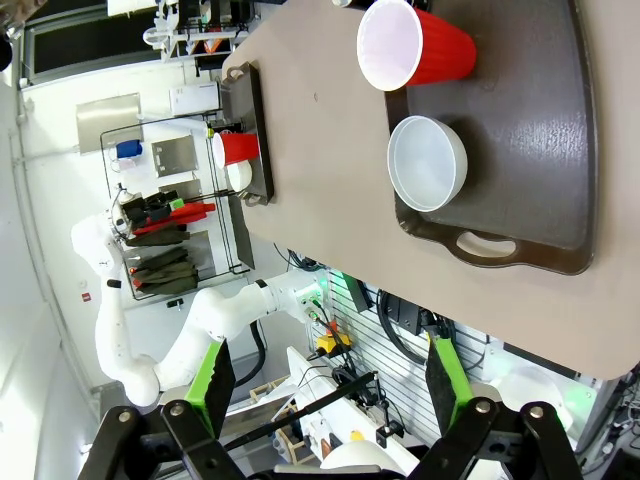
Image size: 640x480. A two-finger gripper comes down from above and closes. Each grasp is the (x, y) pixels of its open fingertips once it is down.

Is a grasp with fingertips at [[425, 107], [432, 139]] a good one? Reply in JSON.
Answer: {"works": false, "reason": "blocked"}

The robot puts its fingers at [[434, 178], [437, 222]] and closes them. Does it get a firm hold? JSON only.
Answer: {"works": true}

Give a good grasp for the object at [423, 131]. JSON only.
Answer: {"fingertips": [[451, 175], [482, 182]]}

